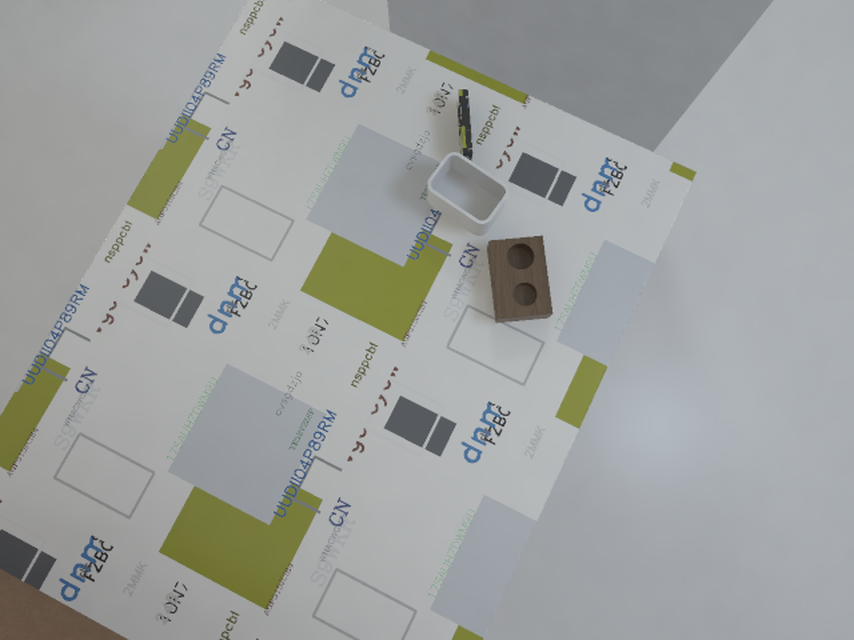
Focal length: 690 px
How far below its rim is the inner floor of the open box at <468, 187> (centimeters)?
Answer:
5
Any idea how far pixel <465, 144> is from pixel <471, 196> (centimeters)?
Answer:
7
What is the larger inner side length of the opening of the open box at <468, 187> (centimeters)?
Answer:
8
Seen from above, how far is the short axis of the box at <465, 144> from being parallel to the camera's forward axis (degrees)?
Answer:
87
